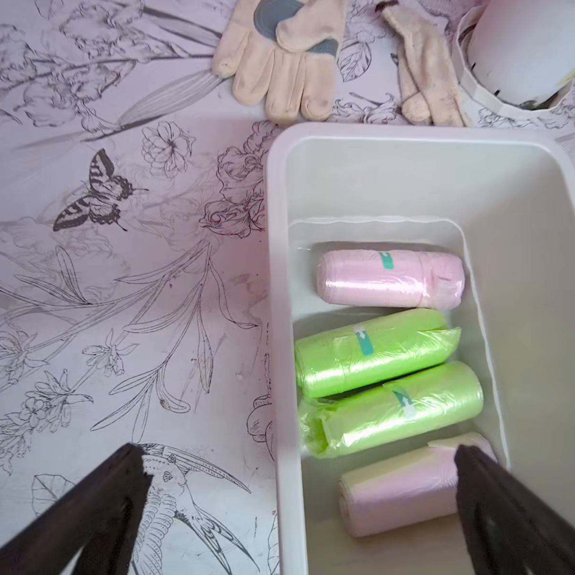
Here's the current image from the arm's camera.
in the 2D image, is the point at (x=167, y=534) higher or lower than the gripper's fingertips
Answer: In the 2D image, the point at (x=167, y=534) appears lower than the gripper's fingertips.
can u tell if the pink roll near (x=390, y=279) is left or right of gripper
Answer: That's right.
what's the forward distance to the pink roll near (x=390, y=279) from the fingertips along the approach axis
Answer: Approximately 196 millimetres.
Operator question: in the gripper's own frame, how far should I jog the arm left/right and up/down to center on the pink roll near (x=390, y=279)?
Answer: Move 79 millimetres right and 40 millimetres down.
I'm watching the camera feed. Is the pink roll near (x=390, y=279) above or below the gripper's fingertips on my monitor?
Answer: In the photo, the pink roll near (x=390, y=279) is above the gripper's fingertips.
